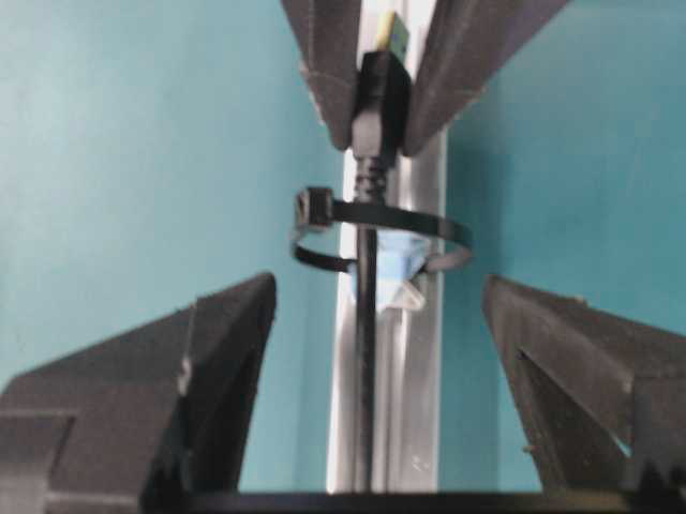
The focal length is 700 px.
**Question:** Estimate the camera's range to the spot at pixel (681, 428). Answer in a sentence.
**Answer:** The camera sees the spot at pixel (681, 428) at a depth of 7.3 cm.

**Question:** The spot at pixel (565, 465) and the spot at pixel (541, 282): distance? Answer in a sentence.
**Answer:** The spot at pixel (541, 282) lies at a distance from the spot at pixel (565, 465) of about 11.9 cm.

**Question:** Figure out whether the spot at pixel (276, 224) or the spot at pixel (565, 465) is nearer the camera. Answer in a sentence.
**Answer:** Out of the spot at pixel (565, 465) and the spot at pixel (276, 224), closest to the camera is the spot at pixel (565, 465).

